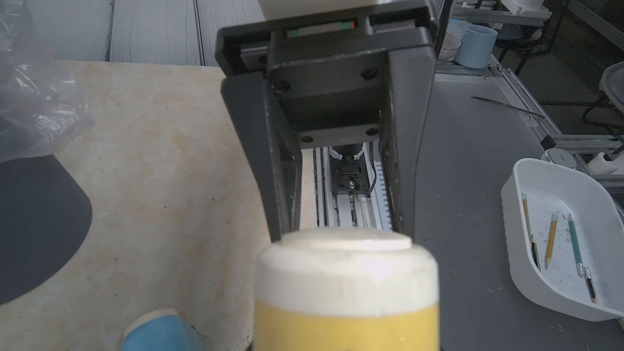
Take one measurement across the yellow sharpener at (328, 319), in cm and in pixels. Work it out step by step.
Actual span ≈ 4.3 cm
Opposite edges: (254, 319), (439, 319)
Span in pixels = 439 - 254 = 185 px
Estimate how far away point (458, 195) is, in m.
0.51
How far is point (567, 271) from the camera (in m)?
0.44
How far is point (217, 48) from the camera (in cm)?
12.4
